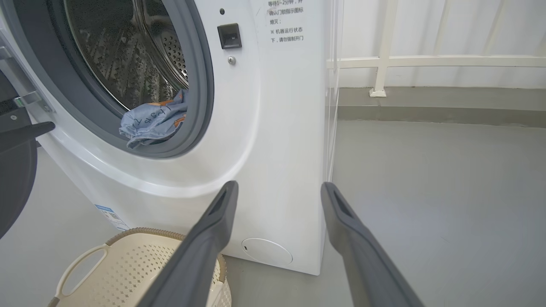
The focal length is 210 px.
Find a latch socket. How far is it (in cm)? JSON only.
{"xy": [229, 35], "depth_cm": 20.3}
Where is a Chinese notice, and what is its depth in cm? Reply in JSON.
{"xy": [287, 24], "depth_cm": 16.8}
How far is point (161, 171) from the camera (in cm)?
37.3
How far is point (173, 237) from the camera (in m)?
0.401
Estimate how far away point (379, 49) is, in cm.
82.4
